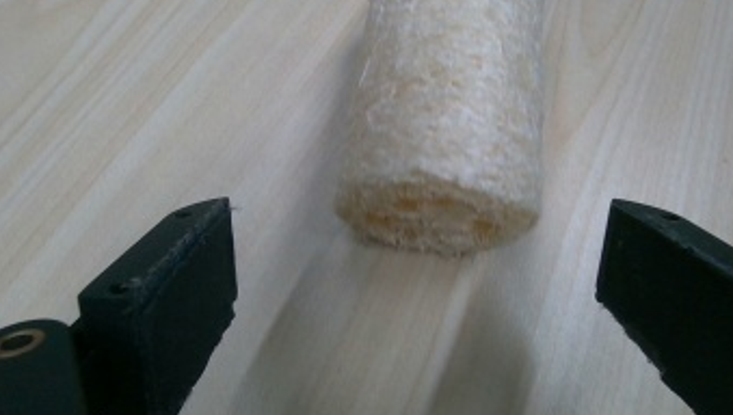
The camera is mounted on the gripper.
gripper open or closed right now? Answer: open
What is the depth value of the point at (658, 96)? Report lengths in mm. Leave out the unit. Answer: 156
what is distance of the point at (323, 413) to the camera
Report lengths in mm. Leave out the unit. Answer: 113
Is the distance from the camera to the roll seen at (452, 98) greater than the distance to the point at (630, 368)? Yes or no? Answer: No.
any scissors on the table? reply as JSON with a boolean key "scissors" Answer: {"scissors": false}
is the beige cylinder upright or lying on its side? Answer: lying on its side
